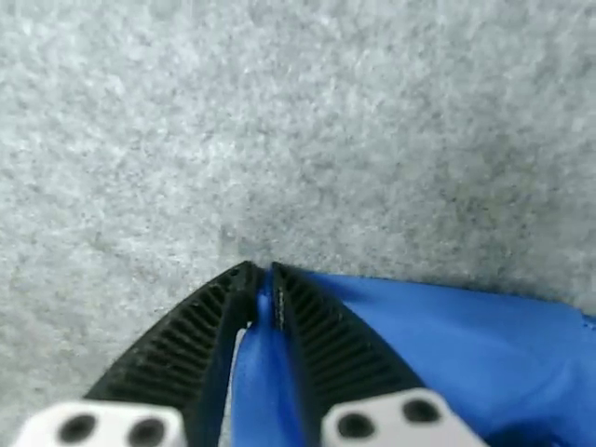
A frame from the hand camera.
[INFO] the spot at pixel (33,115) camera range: 11.3 centimeters
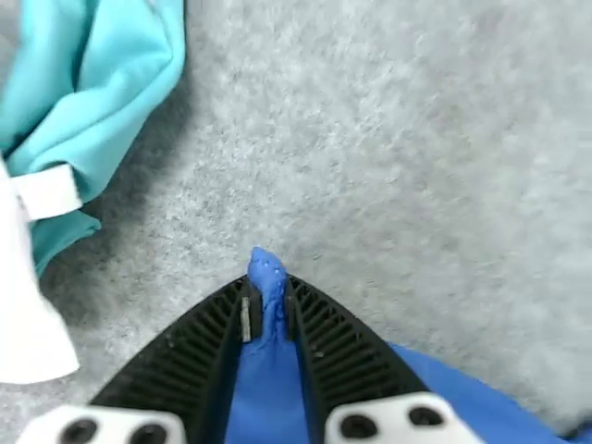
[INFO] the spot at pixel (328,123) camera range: 18.2 centimeters
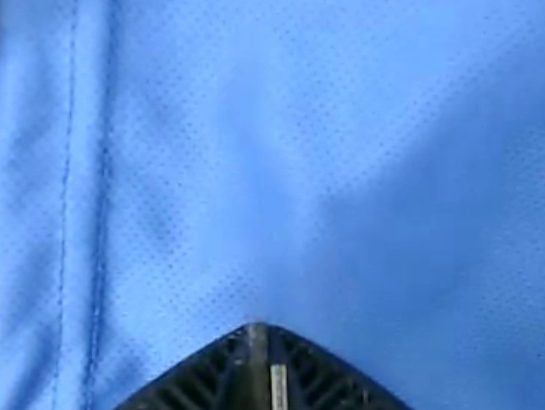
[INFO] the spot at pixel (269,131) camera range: 14.6 centimeters
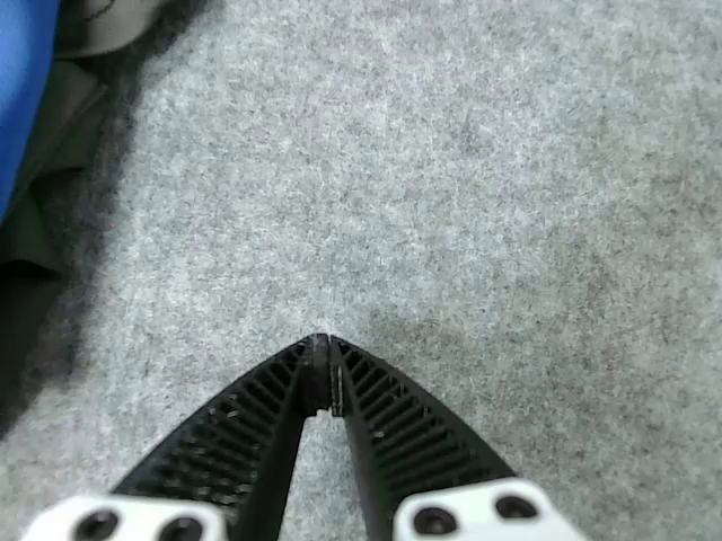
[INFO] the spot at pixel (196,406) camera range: 14.5 centimeters
